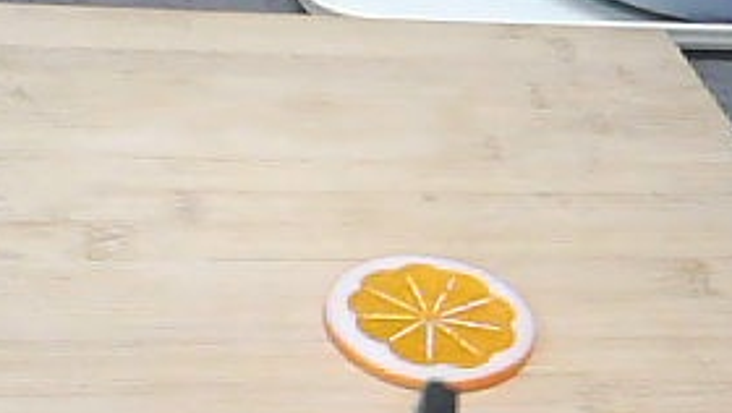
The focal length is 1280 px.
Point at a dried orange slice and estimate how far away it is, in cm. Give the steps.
Pixel: (414, 317)
Opposite edges: (324, 316), (533, 327)
Size in the image = √((533 - 324)² + (327 - 316)²) = 209 px
Actual size ≈ 5.7 cm
Depth = focal length · actual size / size in the image = 1280 · 5.7 / 209 = 34.9 cm
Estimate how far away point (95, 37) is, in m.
0.47
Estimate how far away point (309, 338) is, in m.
0.34
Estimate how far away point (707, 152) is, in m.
0.45
